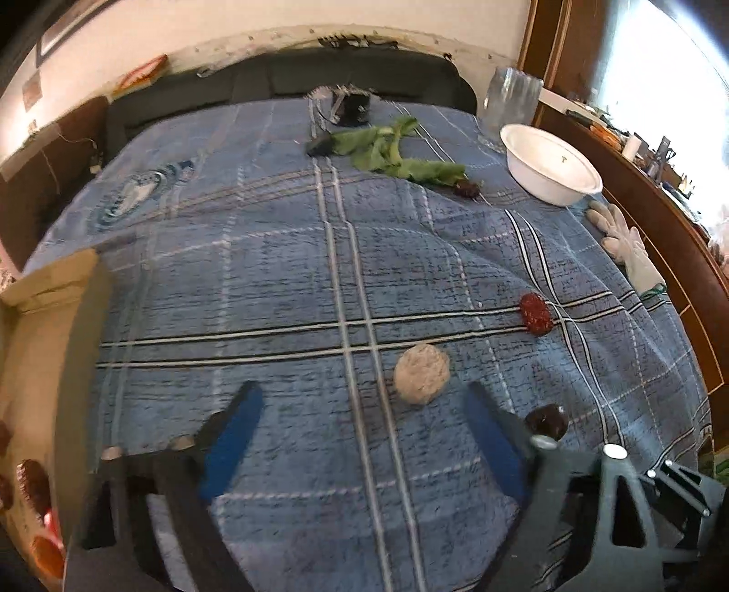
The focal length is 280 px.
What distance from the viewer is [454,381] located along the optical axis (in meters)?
0.14

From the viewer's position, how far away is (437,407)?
13.0 cm

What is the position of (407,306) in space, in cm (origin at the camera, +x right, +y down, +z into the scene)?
(2.6, 0.0, 16.4)

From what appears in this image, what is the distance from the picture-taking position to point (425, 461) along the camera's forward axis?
114 millimetres

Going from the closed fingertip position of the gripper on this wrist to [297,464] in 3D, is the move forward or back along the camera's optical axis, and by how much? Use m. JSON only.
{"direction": "back", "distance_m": 0.021}

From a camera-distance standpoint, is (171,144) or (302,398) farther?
(171,144)

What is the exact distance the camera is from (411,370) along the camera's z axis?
5.15 inches

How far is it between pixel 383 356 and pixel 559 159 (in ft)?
1.25

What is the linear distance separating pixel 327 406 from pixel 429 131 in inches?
15.90

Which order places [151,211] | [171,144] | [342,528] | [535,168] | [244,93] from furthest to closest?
[244,93]
[171,144]
[535,168]
[151,211]
[342,528]

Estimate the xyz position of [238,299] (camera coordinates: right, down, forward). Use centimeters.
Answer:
(-7.5, -0.4, 15.7)

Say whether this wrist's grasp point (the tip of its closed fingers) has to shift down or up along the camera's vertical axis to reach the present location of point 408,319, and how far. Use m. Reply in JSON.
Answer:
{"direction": "up", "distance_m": 0.027}

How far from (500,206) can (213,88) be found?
124.9 cm

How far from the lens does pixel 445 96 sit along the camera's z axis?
89.7 centimetres

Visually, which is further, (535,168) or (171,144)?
(171,144)

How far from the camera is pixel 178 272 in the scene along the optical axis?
16.3 cm

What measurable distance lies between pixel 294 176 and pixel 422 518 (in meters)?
0.26

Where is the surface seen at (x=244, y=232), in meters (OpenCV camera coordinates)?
(-0.083, -0.052, 0.179)

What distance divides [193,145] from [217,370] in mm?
357

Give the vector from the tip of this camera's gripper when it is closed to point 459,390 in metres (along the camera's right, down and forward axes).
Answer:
(0.050, 0.009, 0.006)

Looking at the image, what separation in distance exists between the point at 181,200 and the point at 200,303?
0.443 ft

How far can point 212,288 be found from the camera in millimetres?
159

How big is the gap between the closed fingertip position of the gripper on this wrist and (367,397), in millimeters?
10

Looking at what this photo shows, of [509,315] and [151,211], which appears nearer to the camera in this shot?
[509,315]

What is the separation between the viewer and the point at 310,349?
143mm

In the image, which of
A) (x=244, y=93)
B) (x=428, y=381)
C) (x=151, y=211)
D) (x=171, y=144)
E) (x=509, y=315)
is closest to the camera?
(x=428, y=381)

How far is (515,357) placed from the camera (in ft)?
0.49
